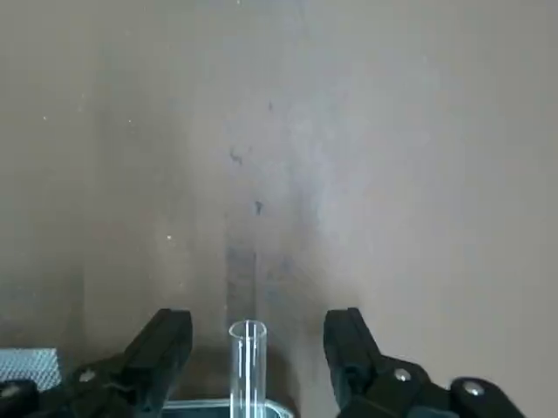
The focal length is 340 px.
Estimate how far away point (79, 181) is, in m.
0.21
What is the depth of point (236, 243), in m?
0.21
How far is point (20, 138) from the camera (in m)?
0.21
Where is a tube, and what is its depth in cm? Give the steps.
Location: (248, 334)
Endpoints: (231, 369), (265, 369)
Apparent span = 265 - 231 = 34 px
Real span ≈ 2.0 cm
Distance = focal length · real span / apparent span = 340 · 2.0 / 34 = 20.0 cm
